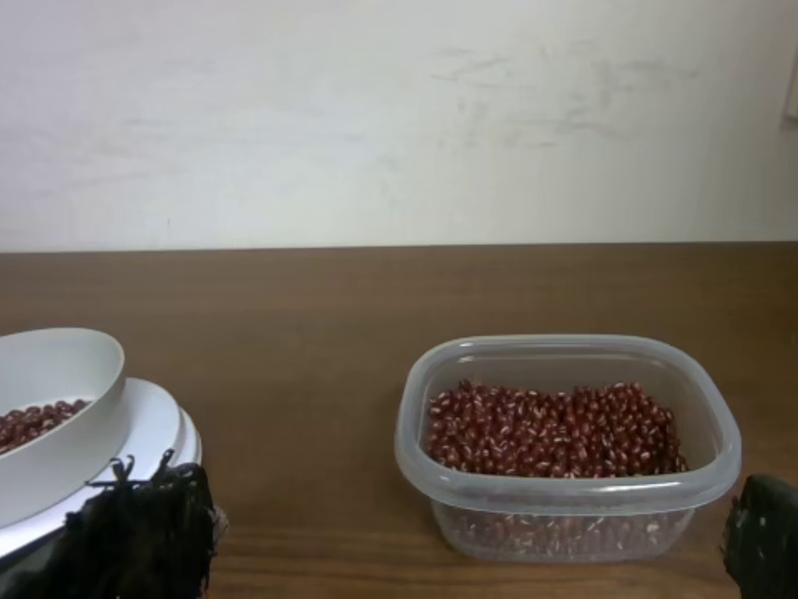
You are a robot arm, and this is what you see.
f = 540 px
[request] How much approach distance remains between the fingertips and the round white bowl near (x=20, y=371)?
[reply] Approx. 0.192 m.
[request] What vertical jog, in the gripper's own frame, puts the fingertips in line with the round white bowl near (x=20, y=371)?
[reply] Move the gripper 0.097 m down.
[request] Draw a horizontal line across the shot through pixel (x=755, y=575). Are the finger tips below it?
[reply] No.
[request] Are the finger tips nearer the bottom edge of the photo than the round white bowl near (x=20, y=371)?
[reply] Yes.
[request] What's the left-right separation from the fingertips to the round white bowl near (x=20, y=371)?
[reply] About 0.269 m left, I think.
